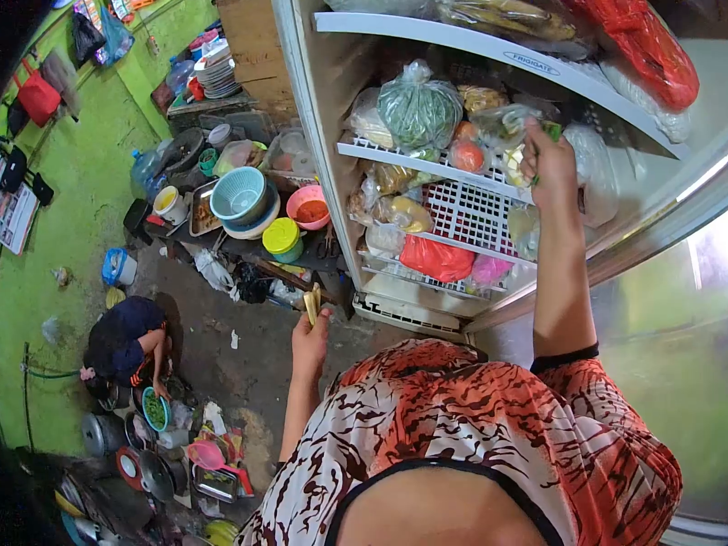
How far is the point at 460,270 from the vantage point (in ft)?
2.37

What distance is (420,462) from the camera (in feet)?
0.59

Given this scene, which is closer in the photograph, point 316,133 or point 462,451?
point 462,451

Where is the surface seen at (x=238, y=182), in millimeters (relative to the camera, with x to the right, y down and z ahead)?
(-422, -291, 827)

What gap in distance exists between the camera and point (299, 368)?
44.7 centimetres

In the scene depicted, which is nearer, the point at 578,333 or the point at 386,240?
the point at 578,333

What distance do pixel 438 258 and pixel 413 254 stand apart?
0.07 metres

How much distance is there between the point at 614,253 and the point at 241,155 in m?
1.09

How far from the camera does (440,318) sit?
1.15 meters

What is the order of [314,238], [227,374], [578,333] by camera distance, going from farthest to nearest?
1. [227,374]
2. [314,238]
3. [578,333]

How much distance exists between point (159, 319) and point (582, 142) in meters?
2.05

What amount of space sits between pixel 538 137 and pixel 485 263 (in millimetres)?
469

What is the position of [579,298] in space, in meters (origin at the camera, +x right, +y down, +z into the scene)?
(0.275, 0.035, 0.283)

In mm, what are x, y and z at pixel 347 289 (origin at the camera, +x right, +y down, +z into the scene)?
(-81, 79, 1333)

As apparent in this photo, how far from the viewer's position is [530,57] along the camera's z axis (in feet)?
0.56

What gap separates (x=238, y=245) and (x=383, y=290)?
604 mm

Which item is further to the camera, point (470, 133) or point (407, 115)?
point (470, 133)

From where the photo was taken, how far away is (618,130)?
0.27 metres

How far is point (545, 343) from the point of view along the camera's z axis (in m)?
0.32

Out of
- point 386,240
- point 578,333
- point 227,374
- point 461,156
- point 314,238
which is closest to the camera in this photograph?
point 578,333

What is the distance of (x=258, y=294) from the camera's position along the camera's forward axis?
125.0cm

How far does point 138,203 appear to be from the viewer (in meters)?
1.82

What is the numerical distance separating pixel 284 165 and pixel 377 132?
0.63 m
